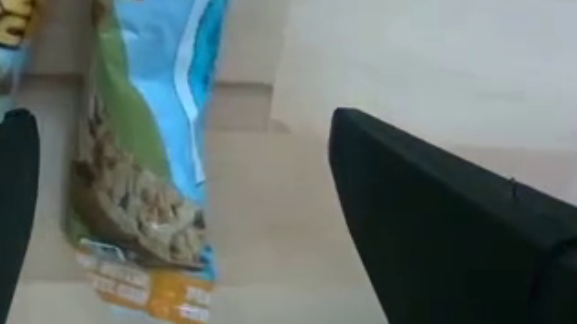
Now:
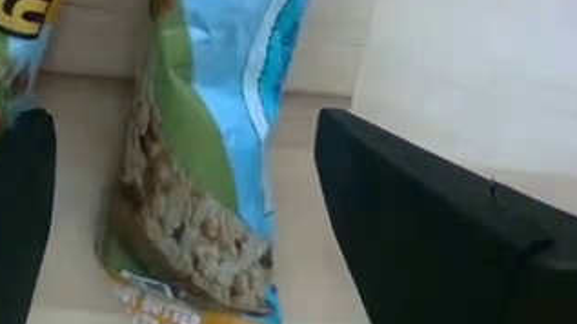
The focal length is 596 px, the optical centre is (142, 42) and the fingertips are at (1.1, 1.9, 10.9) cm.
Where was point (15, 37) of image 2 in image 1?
[1, 47]
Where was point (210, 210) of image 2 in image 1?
[147, 180]
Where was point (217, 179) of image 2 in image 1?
[152, 153]
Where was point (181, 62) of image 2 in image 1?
[117, 59]
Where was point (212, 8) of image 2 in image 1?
[139, 14]
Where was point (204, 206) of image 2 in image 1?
[143, 177]
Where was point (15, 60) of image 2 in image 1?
[1, 66]
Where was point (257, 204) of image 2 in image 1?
[188, 175]
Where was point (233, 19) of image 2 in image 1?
[160, 22]
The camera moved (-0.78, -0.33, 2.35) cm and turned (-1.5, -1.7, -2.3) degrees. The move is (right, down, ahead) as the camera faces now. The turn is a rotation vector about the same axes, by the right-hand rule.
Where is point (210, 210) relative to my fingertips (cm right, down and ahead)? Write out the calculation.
In image 1: (147, 180)
Lens distortion: small
With the camera's turn undone = (147, 180) rotated by (1.5, 1.7, 2.3) degrees = (159, 164)
Parallax in x = 159 − 210 = -51 px
Pixels from centre = 159 − 142 = 17 px
Depth = (focal length × move right − pixels from centre × move ahead) / parallax = (596 × (-0.78) − 17 × 2.35) / (-51) = (-464.88 − 39.95) / (-51) = -504.83 / (-51) = 9.9 cm
Right of the camera = (x − centre x) × depth / focal length = (210 − 142) × 9.9 / 596 = 1.1 cm
Down from the camera = (y − centre y) × depth / focal length = (210 − 42) × 9.9 / 596 = 2.8 cm
From the fingertips = (right, down, depth) − fingertips = (1.1, 2.8, 9.9) − (1.1, 1.9, 10.9) = (0.0, 0.9, -1.0) cm
Between the fingers? yes
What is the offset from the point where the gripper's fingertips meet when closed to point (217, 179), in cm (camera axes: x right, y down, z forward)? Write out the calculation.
In image 1: (152, 153)
Lens distortion: small
With the camera's turn undone = (152, 153) rotated by (1.5, 1.7, 2.3) degrees = (165, 138)
Parallax in x = 165 − 217 = -52 px
Pixels from centre = 165 − 142 = 23 px
Depth = (focal length × move right − pixels from centre × move ahead) / parallax = (596 × (-0.78) − 23 × 2.35) / (-52) = (-464.88 − 54.05) / (-52) = -518.93 / (-52) = 10.0 cm
Right of the camera = (x − centre x) × depth / focal length = (217 − 142) × 10.0 / 596 = 1.3 cm
Down from the camera = (y − centre y) × depth / focal length = (179 − 42) × 10.0 / 596 = 2.3 cm
From the fingertips = (right, down, depth) − fingertips = (1.3, 2.3, 10.0) − (1.1, 1.9, 10.9) = (0.2, 0.4, -0.9) cm
Between the fingers? yes
